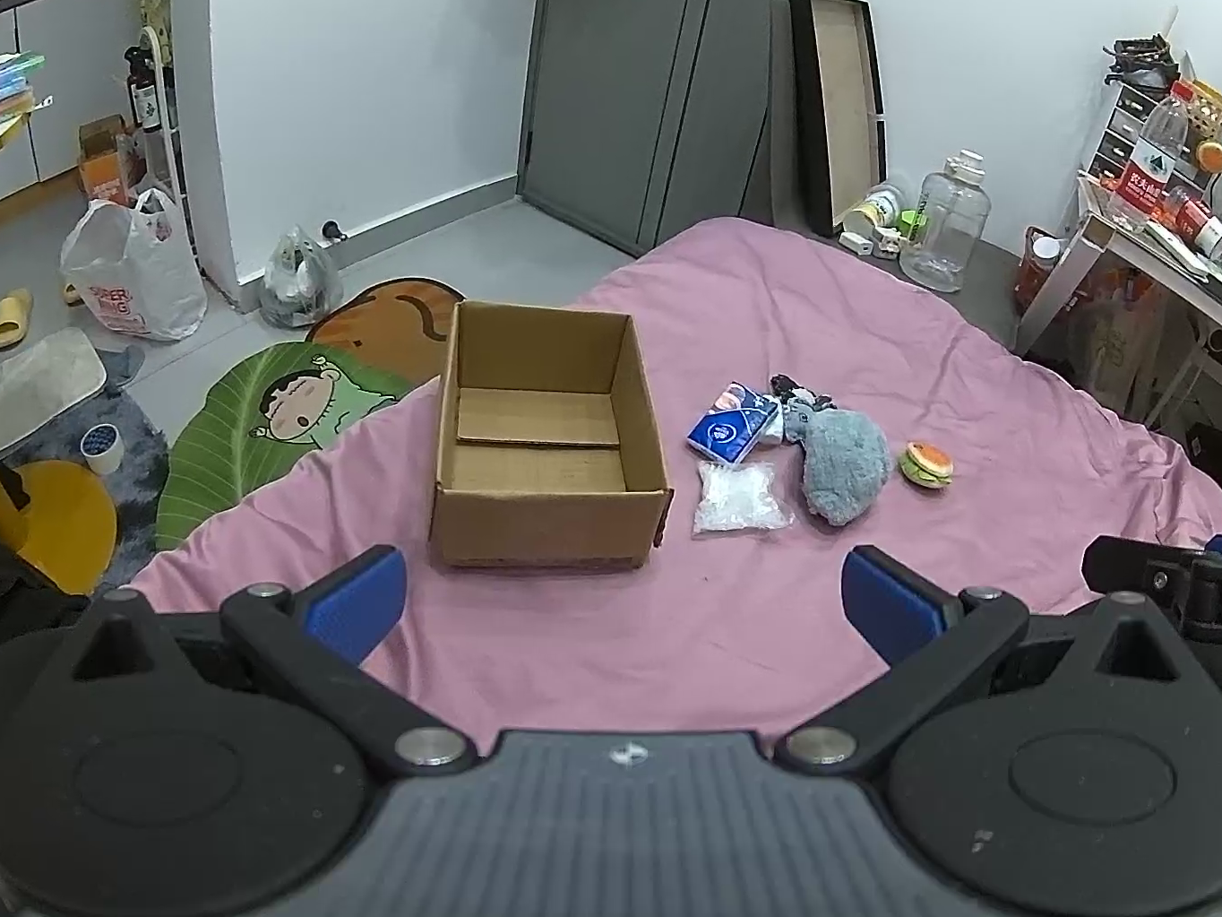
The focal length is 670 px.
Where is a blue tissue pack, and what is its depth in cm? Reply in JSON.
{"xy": [740, 414], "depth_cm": 59.3}
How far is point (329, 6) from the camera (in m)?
1.126
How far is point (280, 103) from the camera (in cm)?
117.4
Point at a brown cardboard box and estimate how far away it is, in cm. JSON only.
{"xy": [551, 455], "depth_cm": 56.5}
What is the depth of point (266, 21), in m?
1.033
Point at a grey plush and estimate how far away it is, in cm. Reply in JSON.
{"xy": [845, 446], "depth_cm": 53.4}
